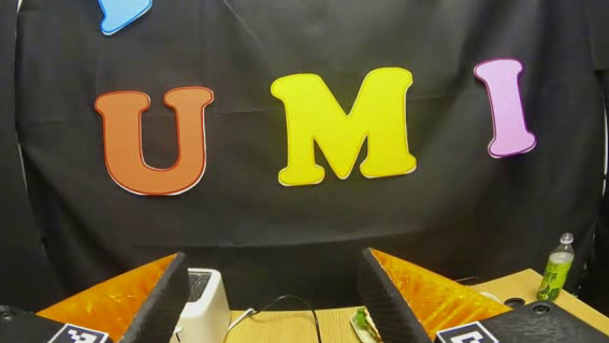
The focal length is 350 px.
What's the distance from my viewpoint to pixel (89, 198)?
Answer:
76.3 centimetres
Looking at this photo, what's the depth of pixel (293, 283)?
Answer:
85.1 centimetres
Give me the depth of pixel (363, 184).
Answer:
83.1 centimetres
